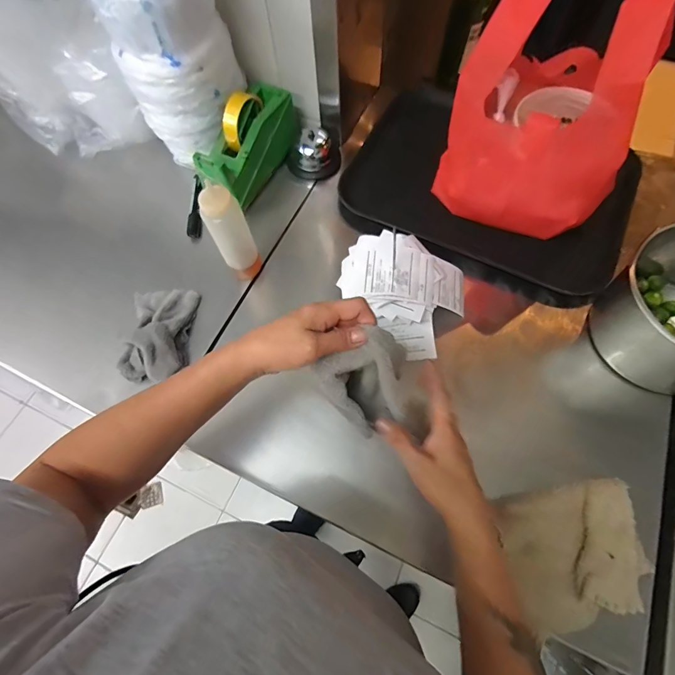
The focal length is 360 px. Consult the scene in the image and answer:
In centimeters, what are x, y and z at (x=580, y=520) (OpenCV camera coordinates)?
(27.2, 20.5, 40.7)

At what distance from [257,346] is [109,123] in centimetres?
65.1

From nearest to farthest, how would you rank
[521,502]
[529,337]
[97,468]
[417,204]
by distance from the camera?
1. [97,468]
2. [521,502]
3. [529,337]
4. [417,204]

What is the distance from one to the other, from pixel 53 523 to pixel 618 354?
24.26 inches

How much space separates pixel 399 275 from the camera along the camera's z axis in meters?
0.507

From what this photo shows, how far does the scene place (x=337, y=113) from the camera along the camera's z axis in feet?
2.087

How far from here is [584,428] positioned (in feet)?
1.735

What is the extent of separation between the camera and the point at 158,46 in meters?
0.490

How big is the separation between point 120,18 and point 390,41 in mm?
1390

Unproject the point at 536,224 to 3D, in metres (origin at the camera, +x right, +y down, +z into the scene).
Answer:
(0.295, -0.168, 0.539)

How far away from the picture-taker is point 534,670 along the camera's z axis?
280 millimetres

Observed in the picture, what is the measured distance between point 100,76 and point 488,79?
0.597 m

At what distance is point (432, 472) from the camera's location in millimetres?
347

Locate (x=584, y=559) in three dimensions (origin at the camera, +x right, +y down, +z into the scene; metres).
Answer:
(0.265, 0.238, 0.391)

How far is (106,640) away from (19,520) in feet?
0.365

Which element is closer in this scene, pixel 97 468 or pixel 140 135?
pixel 97 468

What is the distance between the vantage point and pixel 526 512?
419 millimetres

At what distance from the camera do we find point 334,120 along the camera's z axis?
0.647 metres

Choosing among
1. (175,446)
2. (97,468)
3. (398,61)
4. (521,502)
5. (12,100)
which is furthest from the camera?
(398,61)

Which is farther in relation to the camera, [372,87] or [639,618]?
[372,87]

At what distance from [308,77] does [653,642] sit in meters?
0.862

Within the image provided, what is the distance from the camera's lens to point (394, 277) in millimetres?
505
